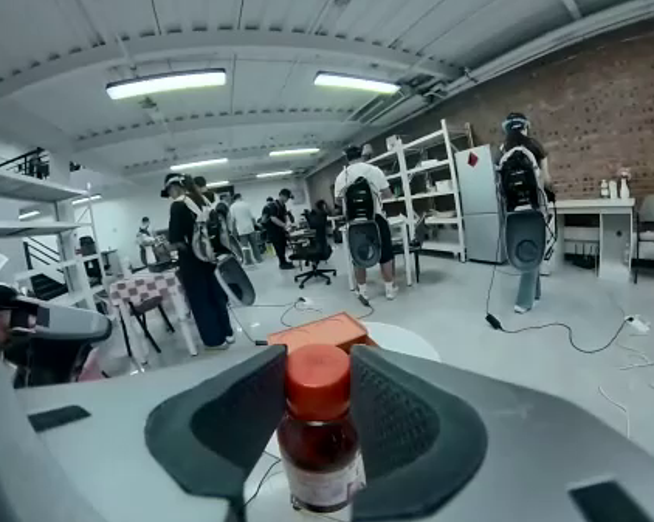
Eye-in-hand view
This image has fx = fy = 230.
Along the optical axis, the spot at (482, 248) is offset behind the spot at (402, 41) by 80 cm.
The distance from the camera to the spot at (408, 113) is 398 cm.
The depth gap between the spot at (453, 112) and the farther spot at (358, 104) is 81 cm.
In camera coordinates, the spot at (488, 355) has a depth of 137 cm.
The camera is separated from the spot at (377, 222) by 229 cm.
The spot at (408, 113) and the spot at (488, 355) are 443 cm apart.
